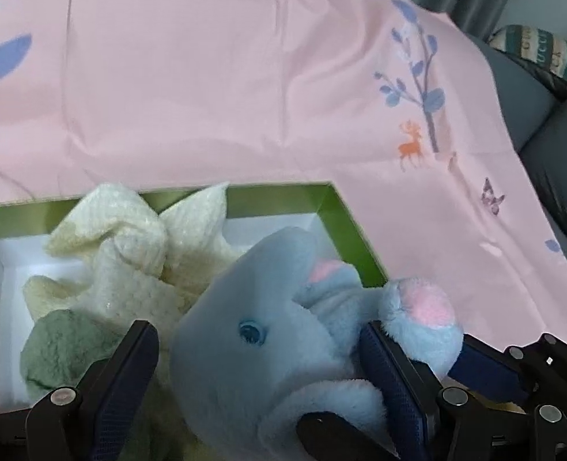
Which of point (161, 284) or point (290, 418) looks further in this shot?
point (161, 284)

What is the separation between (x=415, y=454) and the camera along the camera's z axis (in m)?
0.07

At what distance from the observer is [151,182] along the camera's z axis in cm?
33.0

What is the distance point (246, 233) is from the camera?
0.961ft

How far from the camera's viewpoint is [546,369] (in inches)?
3.97

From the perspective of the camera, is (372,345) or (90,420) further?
(372,345)

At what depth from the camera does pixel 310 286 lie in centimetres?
12.1

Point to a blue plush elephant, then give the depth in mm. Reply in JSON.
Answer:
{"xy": [264, 346], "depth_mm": 102}

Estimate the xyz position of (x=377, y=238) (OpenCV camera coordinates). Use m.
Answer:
(0.099, 0.009, 0.365)

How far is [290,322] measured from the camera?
107mm

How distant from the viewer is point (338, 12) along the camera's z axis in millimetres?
414

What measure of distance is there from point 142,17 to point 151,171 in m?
0.17

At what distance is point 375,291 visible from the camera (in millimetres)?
116

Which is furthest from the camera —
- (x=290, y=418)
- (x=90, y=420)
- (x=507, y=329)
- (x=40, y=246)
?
(x=507, y=329)

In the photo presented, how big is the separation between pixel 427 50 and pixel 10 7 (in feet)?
1.79

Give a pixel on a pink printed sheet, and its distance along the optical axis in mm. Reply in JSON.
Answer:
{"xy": [177, 69], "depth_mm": 349}

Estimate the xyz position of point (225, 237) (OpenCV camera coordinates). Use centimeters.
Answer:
(-4.7, 0.6, 28.6)

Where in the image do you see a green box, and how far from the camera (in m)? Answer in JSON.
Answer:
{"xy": [339, 207], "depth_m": 0.278}

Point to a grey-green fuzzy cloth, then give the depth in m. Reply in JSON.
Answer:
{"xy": [62, 346], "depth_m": 0.118}

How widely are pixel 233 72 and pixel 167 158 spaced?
126 millimetres

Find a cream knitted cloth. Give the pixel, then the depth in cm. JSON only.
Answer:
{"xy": [143, 242], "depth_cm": 18.0}
